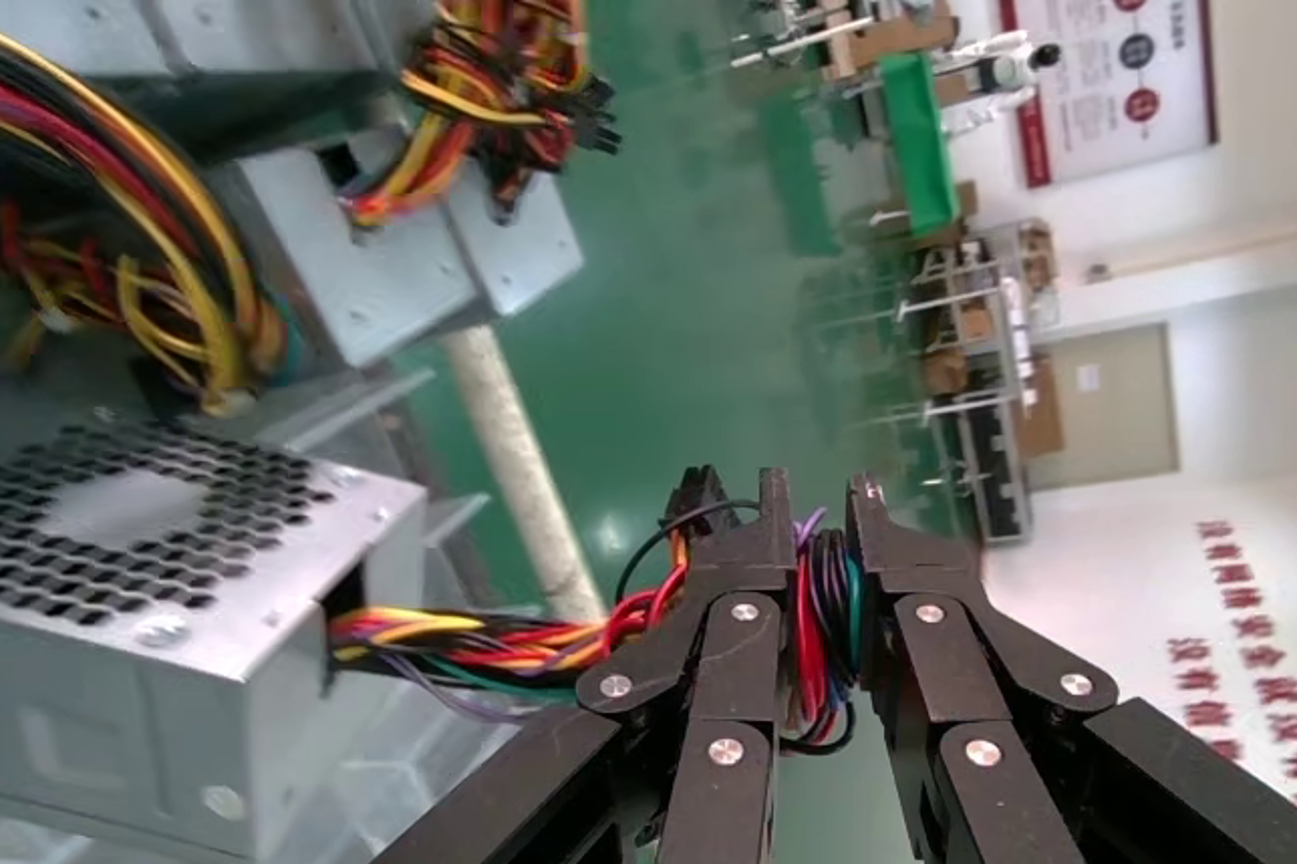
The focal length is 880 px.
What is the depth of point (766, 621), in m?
0.113
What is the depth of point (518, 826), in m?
0.082
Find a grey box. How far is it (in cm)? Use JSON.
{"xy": [129, 558], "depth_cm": 19.7}
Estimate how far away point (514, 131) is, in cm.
29.5
